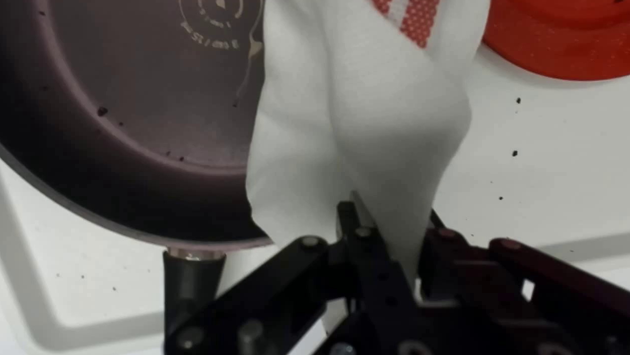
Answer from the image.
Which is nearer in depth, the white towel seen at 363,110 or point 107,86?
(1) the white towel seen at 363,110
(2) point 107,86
1
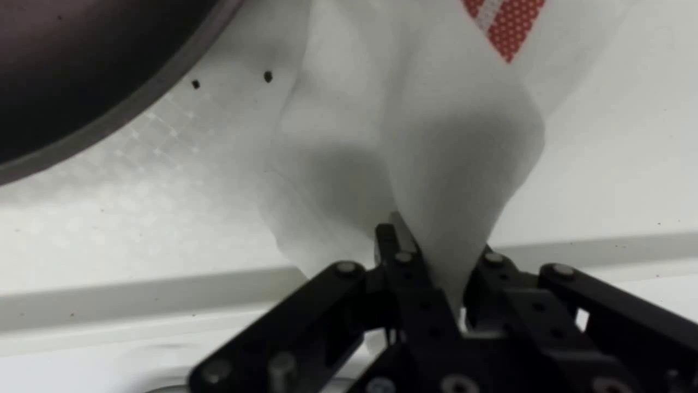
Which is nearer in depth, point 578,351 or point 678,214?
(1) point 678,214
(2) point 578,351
2
